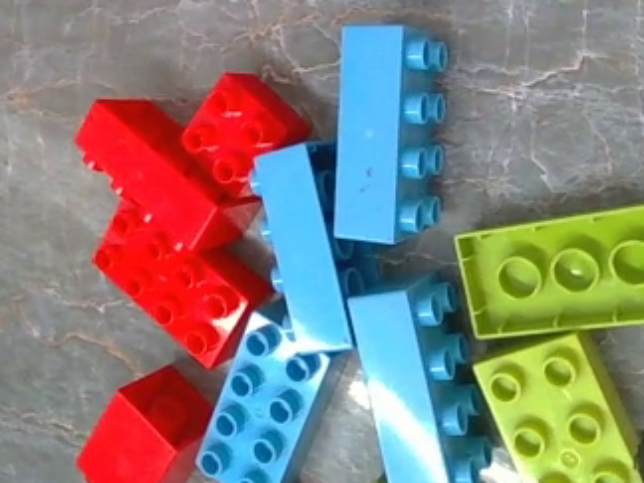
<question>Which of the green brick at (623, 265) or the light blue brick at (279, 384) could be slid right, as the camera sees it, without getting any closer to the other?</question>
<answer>The green brick.</answer>
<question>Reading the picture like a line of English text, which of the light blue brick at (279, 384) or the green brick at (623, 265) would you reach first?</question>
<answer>The light blue brick.</answer>
